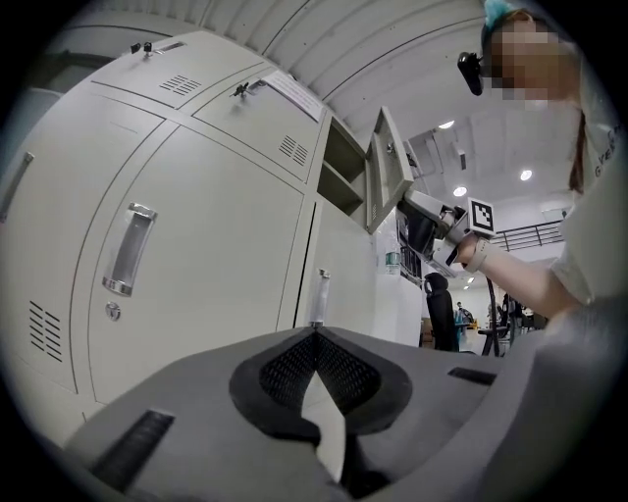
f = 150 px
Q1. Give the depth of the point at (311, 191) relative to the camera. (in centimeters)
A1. Depth: 32 cm.

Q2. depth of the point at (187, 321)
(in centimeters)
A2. The camera is 14 cm from the point at (187, 321).

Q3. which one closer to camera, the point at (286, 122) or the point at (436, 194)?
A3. Closer: the point at (286, 122)

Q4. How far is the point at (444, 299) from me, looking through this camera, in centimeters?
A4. That's 87 cm.

